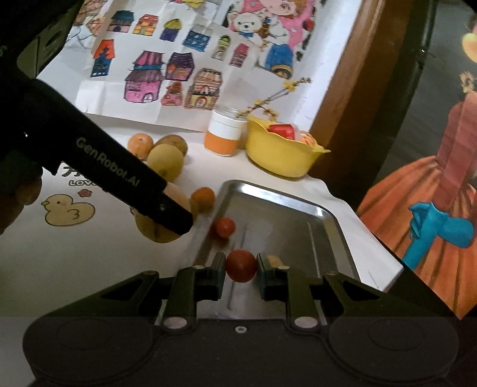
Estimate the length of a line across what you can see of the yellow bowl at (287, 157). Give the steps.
Physical size: about 16.5 cm
Edge pixels: (248, 135), (311, 166)
Size in the image = sqrt((311 - 248)^2 + (166 - 135)^2) = 70 px
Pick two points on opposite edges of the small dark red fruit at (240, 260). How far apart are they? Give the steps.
Physical size: about 2.2 cm
Edge pixels: (239, 282), (242, 249)
Size in the image = sqrt((242 - 239)^2 + (282 - 249)^2) = 33 px
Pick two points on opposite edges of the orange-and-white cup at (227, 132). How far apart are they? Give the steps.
Physical size: about 7.5 cm
Edge pixels: (208, 126), (240, 136)
Size in the image = sqrt((240 - 208)^2 + (136 - 126)^2) = 34 px
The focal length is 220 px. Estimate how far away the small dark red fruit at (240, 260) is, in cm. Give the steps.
Distance = focal length * physical size / size in the image = 220 * 2.2 / 33 = 14.7 cm
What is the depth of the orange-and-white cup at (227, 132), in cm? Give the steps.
Distance = focal length * physical size / size in the image = 220 * 7.5 / 34 = 48.5 cm
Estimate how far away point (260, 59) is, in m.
0.465
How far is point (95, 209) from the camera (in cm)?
21.6
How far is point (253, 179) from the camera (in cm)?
45.3
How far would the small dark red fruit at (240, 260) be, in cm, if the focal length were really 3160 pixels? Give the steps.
Distance = focal length * physical size / size in the image = 3160 * 2.2 / 33 = 210.7 cm
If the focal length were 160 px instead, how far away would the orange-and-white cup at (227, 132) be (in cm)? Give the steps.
Distance = focal length * physical size / size in the image = 160 * 7.5 / 34 = 35.3 cm
